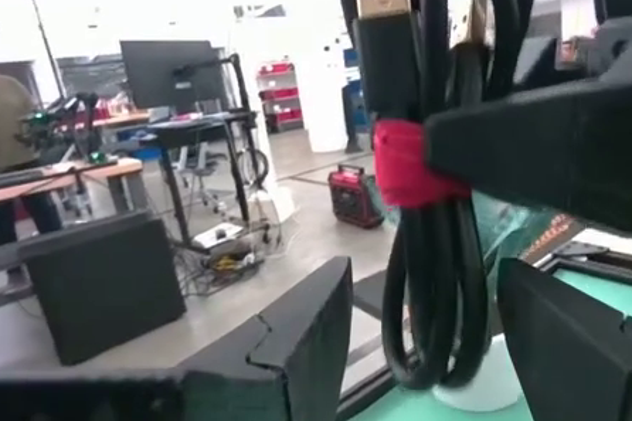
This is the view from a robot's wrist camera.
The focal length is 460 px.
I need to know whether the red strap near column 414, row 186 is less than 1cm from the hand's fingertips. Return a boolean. False
